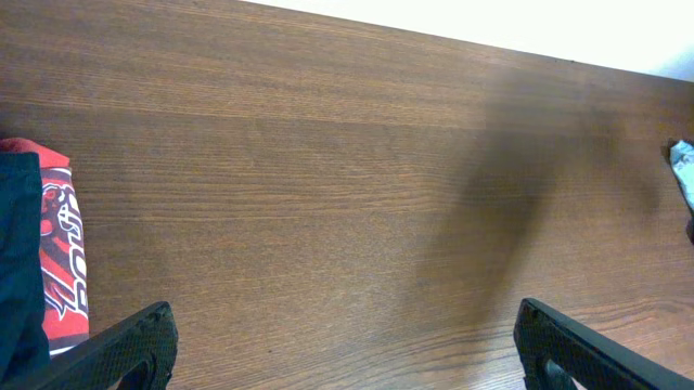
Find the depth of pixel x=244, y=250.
Approx. 30.9cm

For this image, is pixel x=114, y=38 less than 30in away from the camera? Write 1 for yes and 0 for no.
1

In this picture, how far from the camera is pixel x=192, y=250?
Approx. 29.4cm

